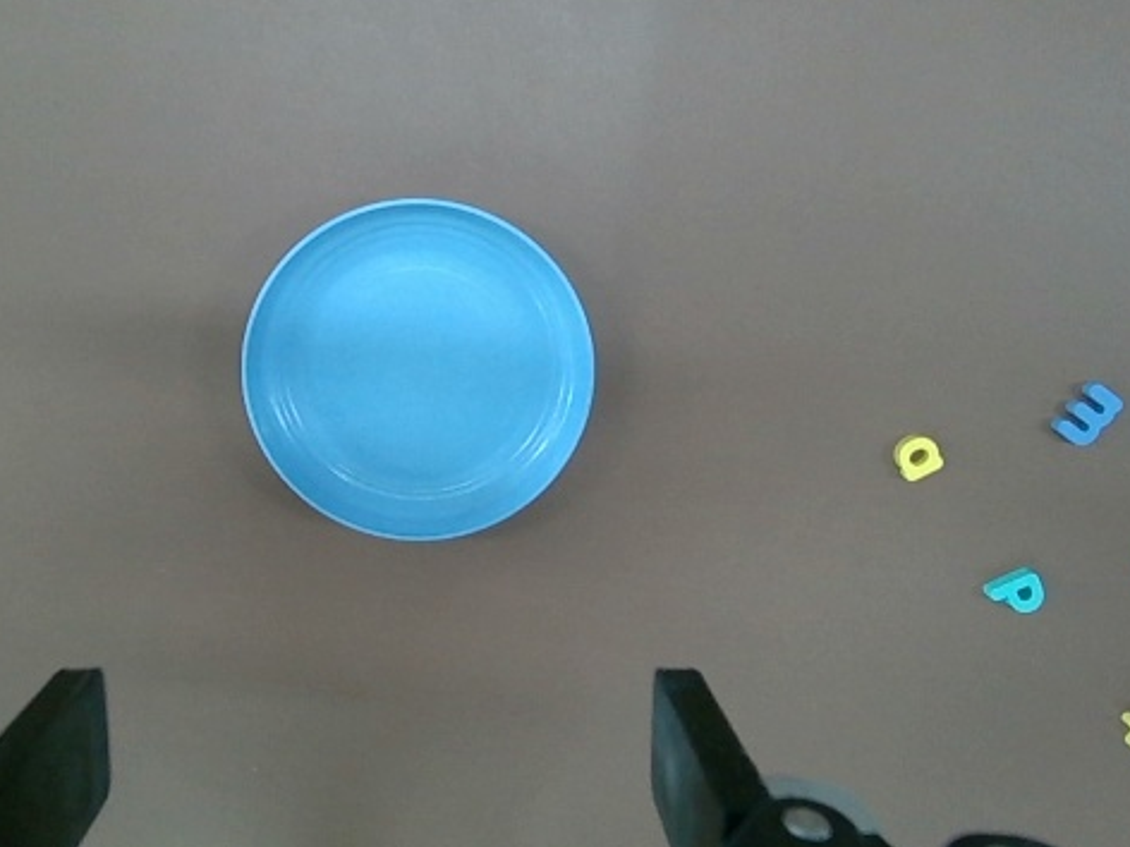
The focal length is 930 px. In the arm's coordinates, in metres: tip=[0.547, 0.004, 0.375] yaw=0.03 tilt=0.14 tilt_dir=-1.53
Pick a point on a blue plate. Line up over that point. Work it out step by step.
Blue plate: pixel (420, 345)
Where the gripper would land: (420, 299)
Offset right in the image ≈ -0.002 m
Offset up in the image ≈ -0.027 m
Image right, in the arm's axes = (cos(yaw), sin(yaw)) = (cos(0.03), sin(0.03)) = (1.000, 0.030)
Image up, in the arm's axes = (-sin(yaw), cos(yaw)) = (-0.030, 1.000)
Move = offset right * image right + offset up * image up = -0.002 * (1.000, 0.030) + (-0.027) * (-0.030, 1.000) = (-0.001, -0.027) m
New position = tip + move = (0.547, 0.004) + (-0.001, -0.027) = (0.546, -0.023) m
Length of the move = sqrt((-0.001)^2 + (-0.027)^2) = 0.027 m
Lined up to begin with (within 0.02 m)? 0.027 >= 0.02, so no
